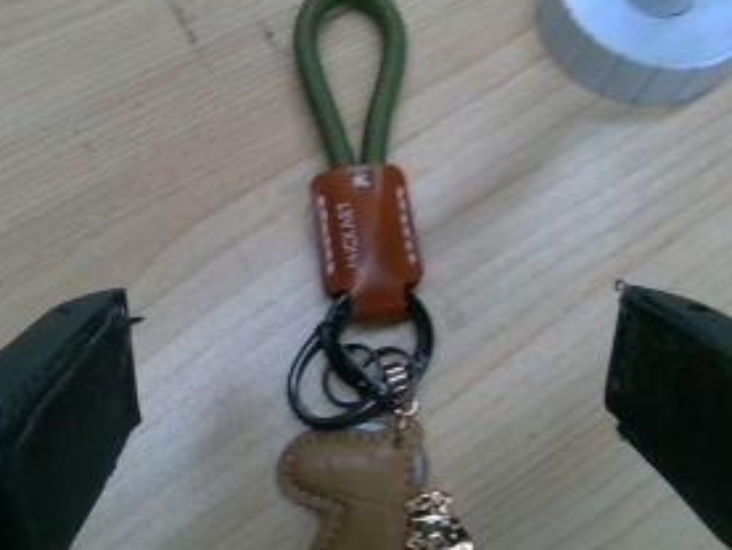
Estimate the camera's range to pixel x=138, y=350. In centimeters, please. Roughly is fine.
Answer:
~14 cm
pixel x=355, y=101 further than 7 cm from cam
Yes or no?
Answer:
Yes
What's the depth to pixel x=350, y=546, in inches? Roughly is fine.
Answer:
~5 in
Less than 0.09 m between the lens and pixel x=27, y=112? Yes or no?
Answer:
No
